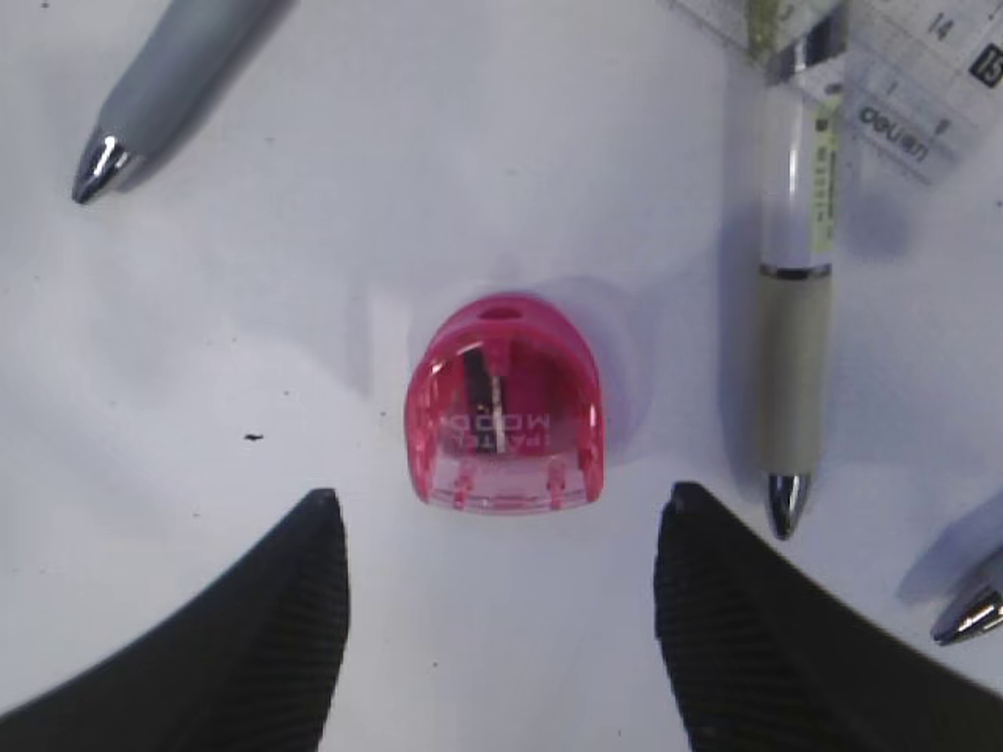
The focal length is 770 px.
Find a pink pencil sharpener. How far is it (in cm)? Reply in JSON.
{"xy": [503, 411], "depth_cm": 13.9}
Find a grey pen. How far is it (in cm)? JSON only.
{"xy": [199, 35], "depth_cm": 12.9}
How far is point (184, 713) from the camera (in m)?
0.063
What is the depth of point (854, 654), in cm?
7.4
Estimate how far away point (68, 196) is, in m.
0.150
